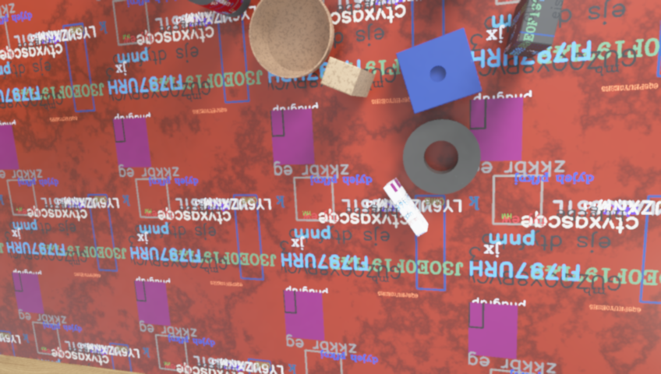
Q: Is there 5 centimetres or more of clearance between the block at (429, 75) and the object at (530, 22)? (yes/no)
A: No.
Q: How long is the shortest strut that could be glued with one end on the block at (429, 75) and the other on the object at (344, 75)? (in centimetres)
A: 3
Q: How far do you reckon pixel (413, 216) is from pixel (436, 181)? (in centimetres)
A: 4
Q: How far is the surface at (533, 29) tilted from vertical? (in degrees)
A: 90
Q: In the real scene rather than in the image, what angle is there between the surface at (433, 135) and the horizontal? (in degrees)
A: 0
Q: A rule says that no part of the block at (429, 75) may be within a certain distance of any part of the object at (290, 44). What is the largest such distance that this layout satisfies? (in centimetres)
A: 6
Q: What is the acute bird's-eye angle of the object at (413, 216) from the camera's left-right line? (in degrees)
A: 54
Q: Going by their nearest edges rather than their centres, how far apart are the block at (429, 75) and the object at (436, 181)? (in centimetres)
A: 1
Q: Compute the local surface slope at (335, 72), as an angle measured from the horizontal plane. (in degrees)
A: 0
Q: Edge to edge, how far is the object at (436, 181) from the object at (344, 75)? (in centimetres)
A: 6
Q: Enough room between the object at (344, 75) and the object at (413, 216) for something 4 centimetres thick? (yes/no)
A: Yes.
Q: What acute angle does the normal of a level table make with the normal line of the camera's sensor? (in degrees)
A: 18
